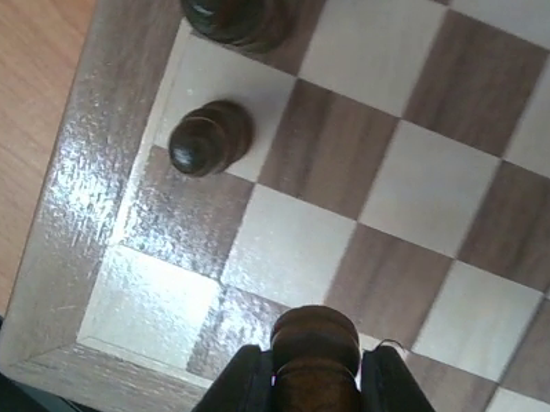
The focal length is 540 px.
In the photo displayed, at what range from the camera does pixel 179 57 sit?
14.2 cm

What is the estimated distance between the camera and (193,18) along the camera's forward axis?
0.091 meters

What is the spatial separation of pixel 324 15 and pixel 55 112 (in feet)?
0.298

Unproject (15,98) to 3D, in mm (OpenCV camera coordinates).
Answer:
(-80, -34, 172)

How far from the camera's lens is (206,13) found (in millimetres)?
89

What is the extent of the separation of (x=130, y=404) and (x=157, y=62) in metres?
0.101

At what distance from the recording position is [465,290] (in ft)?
0.496

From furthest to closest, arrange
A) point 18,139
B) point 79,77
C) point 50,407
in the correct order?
point 50,407 → point 18,139 → point 79,77

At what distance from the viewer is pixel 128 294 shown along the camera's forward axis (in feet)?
0.521

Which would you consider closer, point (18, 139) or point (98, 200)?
point (98, 200)

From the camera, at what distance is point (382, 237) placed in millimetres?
149

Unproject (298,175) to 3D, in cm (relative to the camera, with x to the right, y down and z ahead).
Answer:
(0.7, -0.8, 14.7)

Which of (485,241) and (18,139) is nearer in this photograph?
(485,241)

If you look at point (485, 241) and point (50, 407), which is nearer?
point (485, 241)

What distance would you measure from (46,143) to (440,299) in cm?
13.0

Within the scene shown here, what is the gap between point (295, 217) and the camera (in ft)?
0.491

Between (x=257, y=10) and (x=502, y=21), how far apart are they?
0.074 metres

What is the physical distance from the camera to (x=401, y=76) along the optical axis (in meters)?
0.138

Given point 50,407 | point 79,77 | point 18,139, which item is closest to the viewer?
point 79,77

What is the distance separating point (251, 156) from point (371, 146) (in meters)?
0.032

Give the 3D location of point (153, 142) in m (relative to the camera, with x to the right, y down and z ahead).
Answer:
(-0.032, -0.017, 0.148)

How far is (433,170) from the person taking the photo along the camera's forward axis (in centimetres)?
14.3
